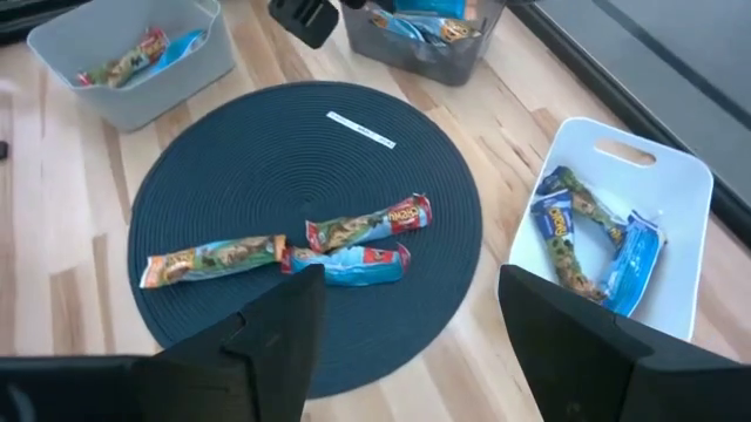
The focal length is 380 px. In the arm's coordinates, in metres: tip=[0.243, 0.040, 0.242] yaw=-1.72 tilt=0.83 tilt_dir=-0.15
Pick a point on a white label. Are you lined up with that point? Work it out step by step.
White label: at (384, 141)
Where the gripper would land, going straight down: (389, 367)
Error right in the picture ≈ -0.002 m
Error up in the picture ≈ 0.257 m
Picture right, in the arm's axes = (cos(yaw), sin(yaw)) = (cos(-1.72), sin(-1.72)) = (-0.149, -0.989)
Picture up, in the arm's axes = (-sin(yaw), cos(yaw)) = (0.989, -0.149)
Move = error right × picture right + error up × picture up = -0.002 × (-0.149, -0.989) + 0.257 × (0.989, -0.149) = (0.254, -0.036) m
Goal = tip + move = (0.243, 0.040) + (0.254, -0.036) = (0.497, 0.004) m
Distance to move = √(0.254² + (-0.036)²) = 0.257 m
Lined up (within 0.02 m)? 0.257 ≥ 0.02, so no
